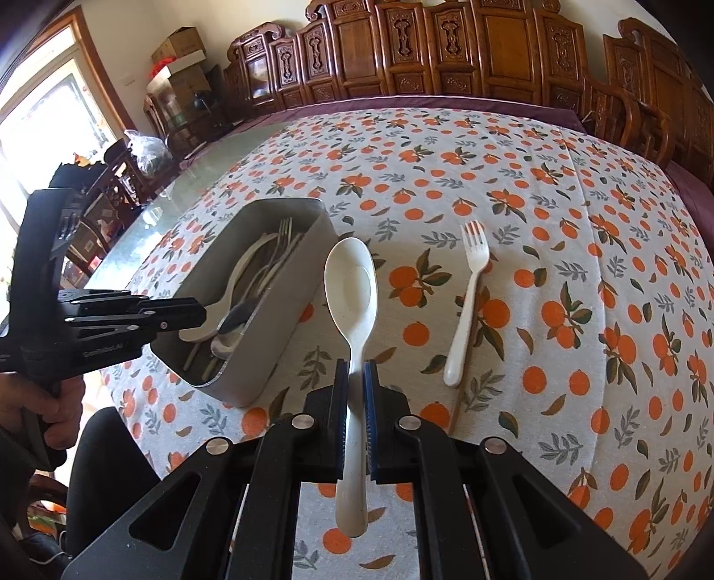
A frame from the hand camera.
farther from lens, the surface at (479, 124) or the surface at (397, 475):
surface at (479, 124)
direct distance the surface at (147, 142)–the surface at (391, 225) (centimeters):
197.8
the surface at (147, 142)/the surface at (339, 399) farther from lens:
surface at (147, 142)
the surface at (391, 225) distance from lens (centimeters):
28.9
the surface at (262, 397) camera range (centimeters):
21.0
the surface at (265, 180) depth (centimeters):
44.7
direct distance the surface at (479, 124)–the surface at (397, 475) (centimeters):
57.2
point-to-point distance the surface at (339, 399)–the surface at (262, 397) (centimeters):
14.5
